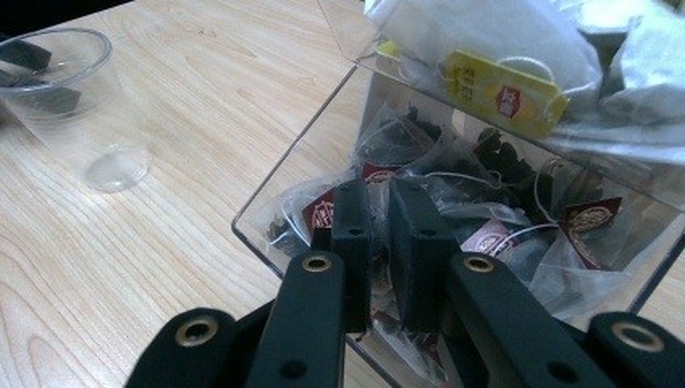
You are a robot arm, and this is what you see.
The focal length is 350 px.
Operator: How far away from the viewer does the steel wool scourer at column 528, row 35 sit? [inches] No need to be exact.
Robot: not in view
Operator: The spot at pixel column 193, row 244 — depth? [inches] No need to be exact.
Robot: 9
